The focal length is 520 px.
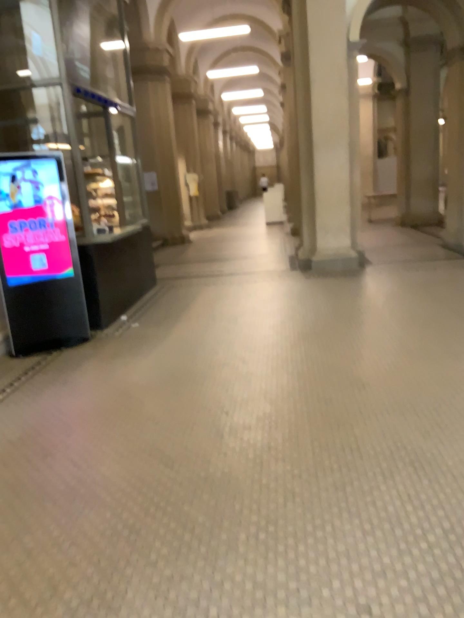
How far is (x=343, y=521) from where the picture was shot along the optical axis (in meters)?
2.18

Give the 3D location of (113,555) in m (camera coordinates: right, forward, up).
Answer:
(-0.48, 2.10, -1.01)

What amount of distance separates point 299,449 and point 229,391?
0.95 m

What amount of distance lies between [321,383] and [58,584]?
7.08ft

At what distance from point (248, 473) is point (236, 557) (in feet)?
1.98

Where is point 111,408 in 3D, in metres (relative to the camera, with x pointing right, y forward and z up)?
(-0.83, 3.53, -0.69)

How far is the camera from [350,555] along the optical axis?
1.99 m

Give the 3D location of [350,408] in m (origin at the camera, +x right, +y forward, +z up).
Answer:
(0.73, 3.22, -0.63)

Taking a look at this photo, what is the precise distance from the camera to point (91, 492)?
2549mm

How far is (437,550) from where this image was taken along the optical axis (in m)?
1.98

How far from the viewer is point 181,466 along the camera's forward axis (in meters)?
2.73

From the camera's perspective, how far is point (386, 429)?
9.55 feet

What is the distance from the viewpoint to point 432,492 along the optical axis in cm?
233

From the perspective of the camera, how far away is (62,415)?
348 centimetres

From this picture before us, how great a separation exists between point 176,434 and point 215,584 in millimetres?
1239

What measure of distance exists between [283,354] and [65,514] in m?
2.29

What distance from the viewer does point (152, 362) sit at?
4363mm
